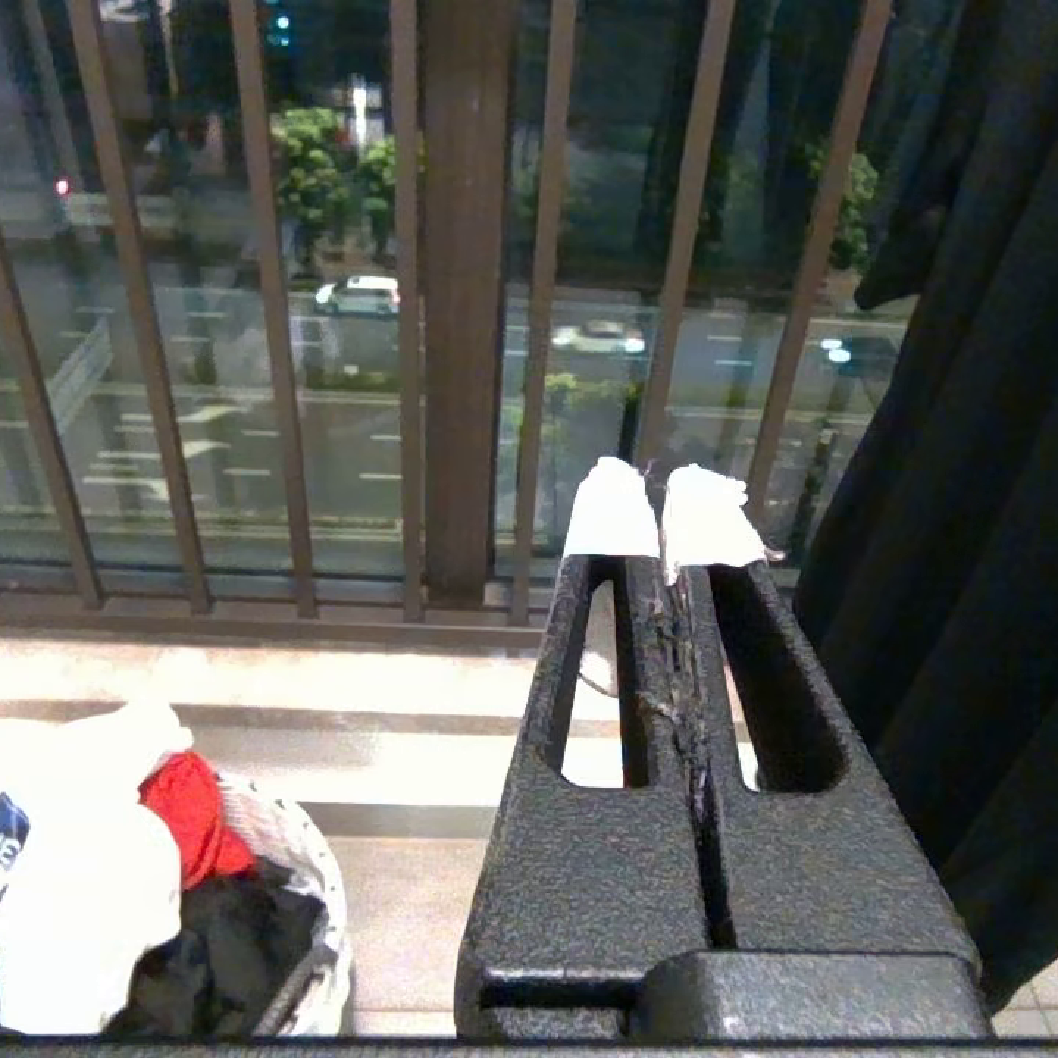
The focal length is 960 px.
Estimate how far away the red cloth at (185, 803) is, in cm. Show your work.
Real size ~ 11.0 cm
Opposite edges: (166, 763), (219, 875)
Size in pixels = sqrt((219 - 166)**2 + (875 - 763)**2) = 124 px
Distance = focal length * real size / size in pixels = 960 * 11.0 / 124 = 85.2 cm
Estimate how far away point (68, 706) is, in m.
1.137
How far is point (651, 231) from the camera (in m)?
0.903
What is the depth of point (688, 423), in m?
1.043
